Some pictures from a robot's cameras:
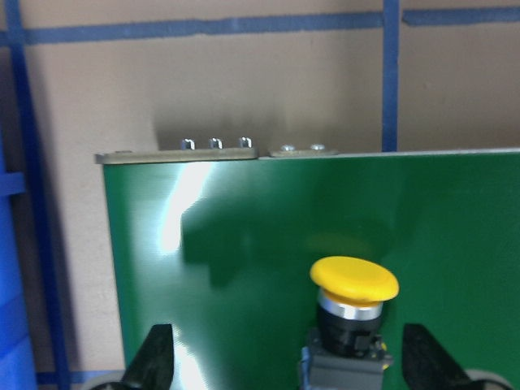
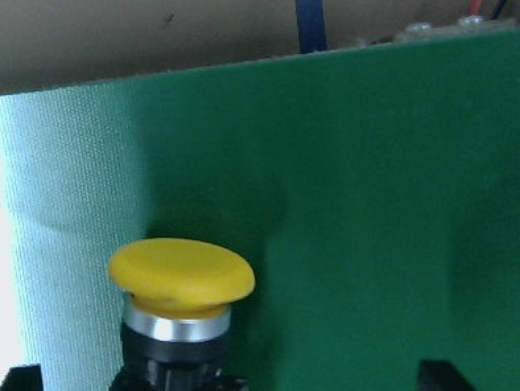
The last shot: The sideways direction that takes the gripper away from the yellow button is right.
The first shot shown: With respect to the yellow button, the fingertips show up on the left side of the frame.
